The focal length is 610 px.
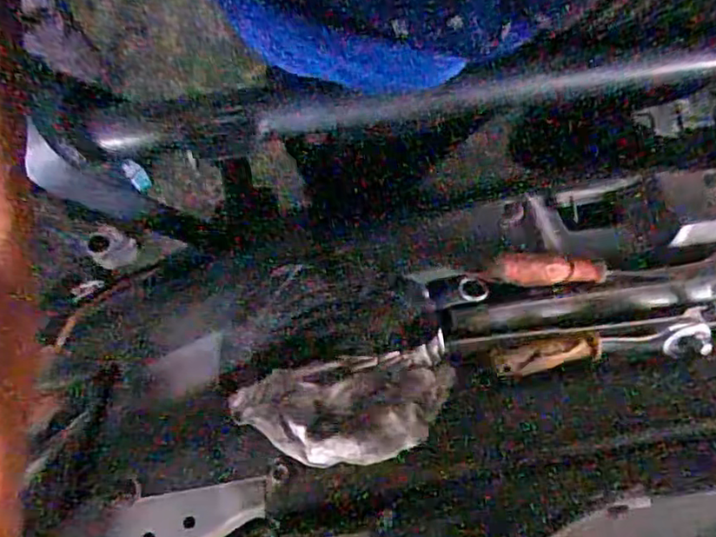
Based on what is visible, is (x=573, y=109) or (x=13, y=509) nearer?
(x=13, y=509)

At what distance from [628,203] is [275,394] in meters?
0.38

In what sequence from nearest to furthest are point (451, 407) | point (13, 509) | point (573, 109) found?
1. point (13, 509)
2. point (451, 407)
3. point (573, 109)

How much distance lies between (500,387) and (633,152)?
0.28 meters

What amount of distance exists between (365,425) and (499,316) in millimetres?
155

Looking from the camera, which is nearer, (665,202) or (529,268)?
(529,268)

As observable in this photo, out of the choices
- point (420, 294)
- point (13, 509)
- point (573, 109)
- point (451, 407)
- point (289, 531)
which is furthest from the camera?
point (573, 109)

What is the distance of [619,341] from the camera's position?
508 millimetres

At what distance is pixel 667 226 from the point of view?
1.926 ft

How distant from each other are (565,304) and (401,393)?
0.17 meters

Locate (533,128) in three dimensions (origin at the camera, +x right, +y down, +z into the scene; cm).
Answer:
(17.2, -13.7, 60.0)

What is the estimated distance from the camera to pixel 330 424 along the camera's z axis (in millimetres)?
453

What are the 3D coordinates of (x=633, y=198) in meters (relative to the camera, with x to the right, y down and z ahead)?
(0.265, -0.067, 0.591)

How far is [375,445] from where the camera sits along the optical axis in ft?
1.47

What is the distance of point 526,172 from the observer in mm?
593

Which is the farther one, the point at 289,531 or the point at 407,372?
the point at 407,372

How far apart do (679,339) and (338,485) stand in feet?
0.99

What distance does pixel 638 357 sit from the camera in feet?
1.64

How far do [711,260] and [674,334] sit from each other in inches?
4.43

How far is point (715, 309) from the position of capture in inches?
20.62

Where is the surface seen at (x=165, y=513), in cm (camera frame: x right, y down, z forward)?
(-14.3, 18.1, 45.5)

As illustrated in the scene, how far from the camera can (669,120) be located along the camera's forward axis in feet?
1.95

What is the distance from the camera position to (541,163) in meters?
0.59
